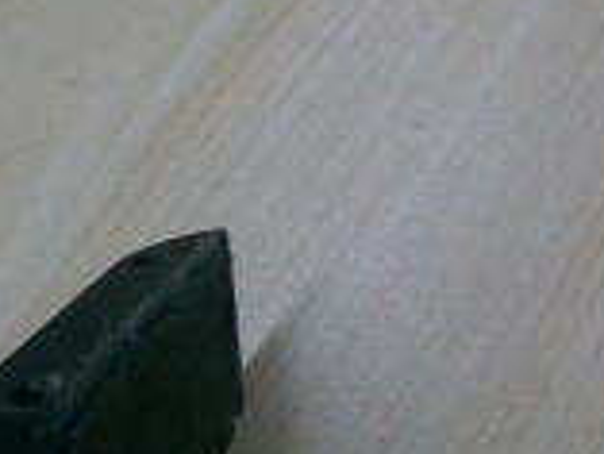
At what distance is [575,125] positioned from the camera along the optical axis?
116mm

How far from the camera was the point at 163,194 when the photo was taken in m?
0.12

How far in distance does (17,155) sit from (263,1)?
0.141 ft

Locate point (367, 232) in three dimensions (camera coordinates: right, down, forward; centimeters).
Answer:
(0.9, 0.1, 11.4)

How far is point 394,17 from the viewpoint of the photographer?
0.431 ft

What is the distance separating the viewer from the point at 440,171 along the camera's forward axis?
0.12 metres

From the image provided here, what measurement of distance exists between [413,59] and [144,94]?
40 millimetres

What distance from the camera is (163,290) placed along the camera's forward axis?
0.08 metres

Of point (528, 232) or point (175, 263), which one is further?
point (528, 232)

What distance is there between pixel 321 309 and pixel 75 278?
3.3 centimetres

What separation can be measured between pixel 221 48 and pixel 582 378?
2.93 inches

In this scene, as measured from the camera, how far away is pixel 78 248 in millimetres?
122

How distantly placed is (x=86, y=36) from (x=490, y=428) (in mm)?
88

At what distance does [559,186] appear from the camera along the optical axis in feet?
0.37

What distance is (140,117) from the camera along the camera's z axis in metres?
0.13

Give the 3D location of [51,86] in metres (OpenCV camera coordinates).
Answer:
(-0.036, -0.021, 0.136)

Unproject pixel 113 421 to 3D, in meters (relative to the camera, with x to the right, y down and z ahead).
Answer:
(-0.014, 0.015, 0.069)

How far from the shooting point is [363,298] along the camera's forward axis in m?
0.11

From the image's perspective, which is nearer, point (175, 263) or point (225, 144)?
point (175, 263)

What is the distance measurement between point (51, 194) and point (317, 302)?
4.2 cm
